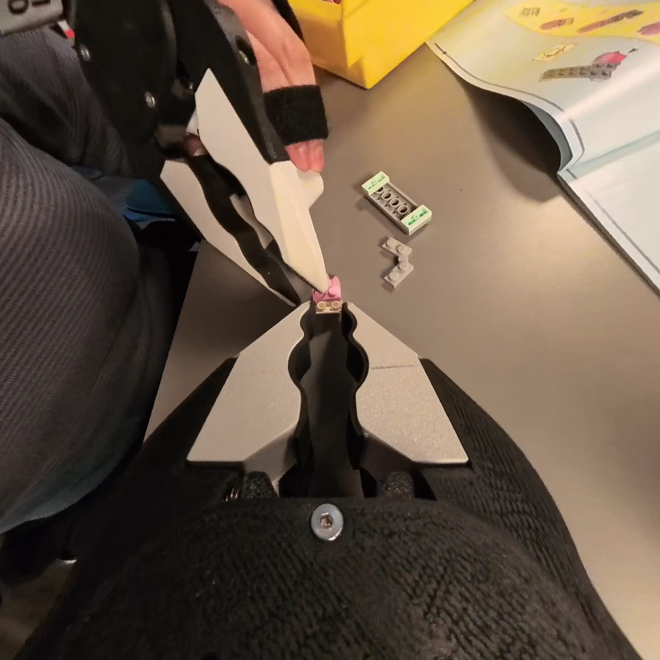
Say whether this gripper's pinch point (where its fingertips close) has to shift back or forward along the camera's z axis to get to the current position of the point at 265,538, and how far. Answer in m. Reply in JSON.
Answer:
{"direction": "back", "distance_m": 0.105}

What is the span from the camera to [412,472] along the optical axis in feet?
0.21

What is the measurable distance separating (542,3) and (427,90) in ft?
0.32

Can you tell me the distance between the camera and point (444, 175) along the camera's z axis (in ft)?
0.57

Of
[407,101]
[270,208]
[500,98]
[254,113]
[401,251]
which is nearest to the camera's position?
[254,113]

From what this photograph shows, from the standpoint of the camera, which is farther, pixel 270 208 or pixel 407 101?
pixel 407 101

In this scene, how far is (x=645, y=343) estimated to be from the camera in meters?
0.12

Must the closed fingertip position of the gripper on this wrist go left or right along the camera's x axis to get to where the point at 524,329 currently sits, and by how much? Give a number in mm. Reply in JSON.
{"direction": "right", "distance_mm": 92}

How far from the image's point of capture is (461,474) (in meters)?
0.06

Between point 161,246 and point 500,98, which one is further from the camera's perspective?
point 161,246

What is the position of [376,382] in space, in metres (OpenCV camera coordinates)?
(0.014, 0.016, 0.085)

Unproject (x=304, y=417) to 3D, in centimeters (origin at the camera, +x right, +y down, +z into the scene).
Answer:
(-0.7, 2.4, 7.6)

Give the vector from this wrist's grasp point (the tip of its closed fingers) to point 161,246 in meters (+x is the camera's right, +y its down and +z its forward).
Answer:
(-0.231, -0.101, 0.227)

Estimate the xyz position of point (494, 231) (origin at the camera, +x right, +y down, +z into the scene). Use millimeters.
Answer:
(90, -54, 152)

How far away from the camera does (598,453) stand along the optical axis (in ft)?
0.36

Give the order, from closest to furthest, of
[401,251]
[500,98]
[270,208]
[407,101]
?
[270,208]
[401,251]
[500,98]
[407,101]

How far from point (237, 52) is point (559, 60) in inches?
7.14

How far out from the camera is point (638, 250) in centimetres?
12.7

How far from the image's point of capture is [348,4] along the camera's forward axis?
0.545 feet

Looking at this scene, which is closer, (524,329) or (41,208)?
(524,329)

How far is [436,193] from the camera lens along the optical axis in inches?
6.71

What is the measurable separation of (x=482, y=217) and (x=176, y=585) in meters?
0.19

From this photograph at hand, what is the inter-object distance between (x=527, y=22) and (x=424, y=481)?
1.008 ft

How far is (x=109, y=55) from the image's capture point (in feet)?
0.40

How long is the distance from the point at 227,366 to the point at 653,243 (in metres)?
0.19

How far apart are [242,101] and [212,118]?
19 mm

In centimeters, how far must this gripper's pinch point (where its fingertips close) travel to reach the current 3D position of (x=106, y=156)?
32.5
